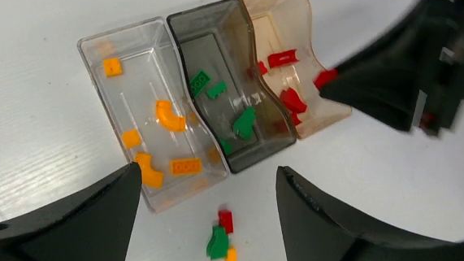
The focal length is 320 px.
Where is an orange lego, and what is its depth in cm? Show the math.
Position in the image: (151, 176)
Opposite edges: (143, 153), (156, 187)
Size in the image = √((156 - 143)² + (187 - 153)²) = 36 px
True size ≈ 3.8 cm
Distance from the camera = focal length · true size / size in the image = 320 · 3.8 / 36 = 33.8 cm
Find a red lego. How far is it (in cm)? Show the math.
Position in the image: (288, 97)
Opposite edges: (283, 90), (301, 112)
Size in the image = √((301 - 283)² + (112 - 90)²) = 28 px
True size ≈ 3.4 cm
Distance from the camera = focal length · true size / size in the image = 320 · 3.4 / 28 = 38.9 cm
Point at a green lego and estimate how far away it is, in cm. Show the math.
Position in the image: (241, 127)
Opposite edges: (240, 137), (247, 108)
Size in the image = √((247 - 240)² + (137 - 108)²) = 30 px
True size ≈ 3.4 cm
Distance from the camera = focal length · true size / size in the image = 320 · 3.4 / 30 = 36.3 cm
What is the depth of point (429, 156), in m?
0.475
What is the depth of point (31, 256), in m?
0.064
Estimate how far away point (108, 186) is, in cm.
11.0
